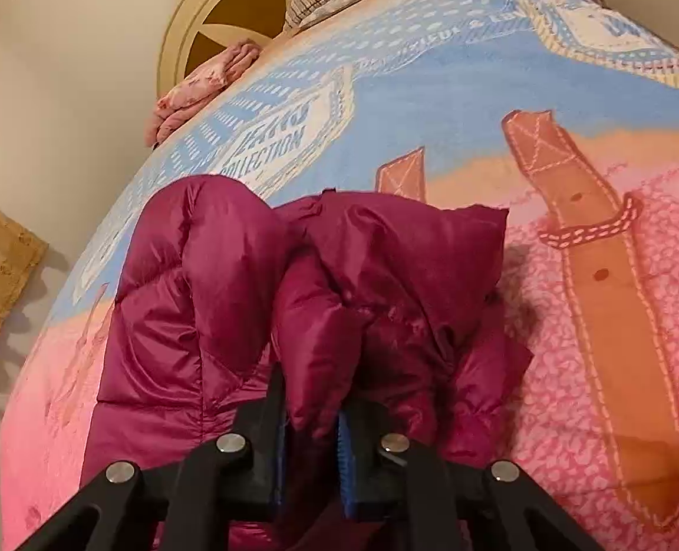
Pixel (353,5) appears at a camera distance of 38.8 inches.
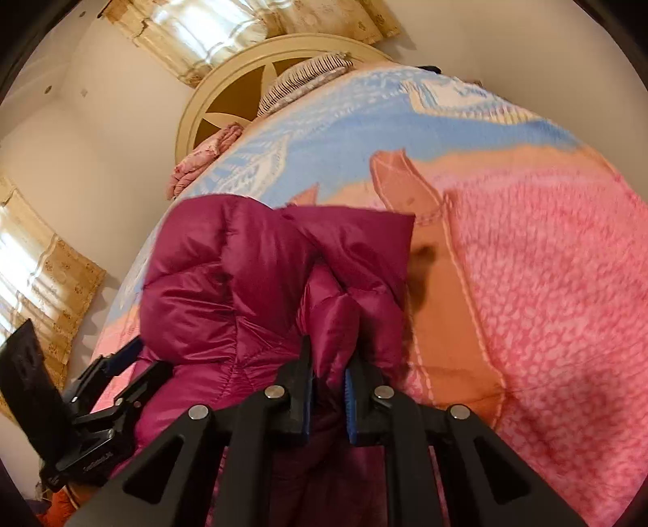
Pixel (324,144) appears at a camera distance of 14.3 inches.
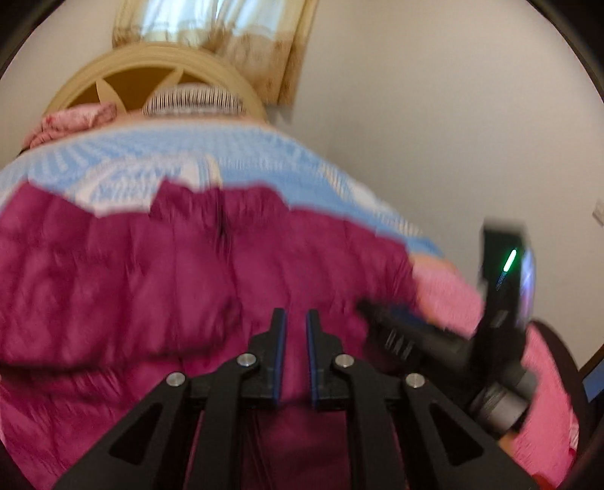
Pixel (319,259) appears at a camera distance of 9.4 inches.
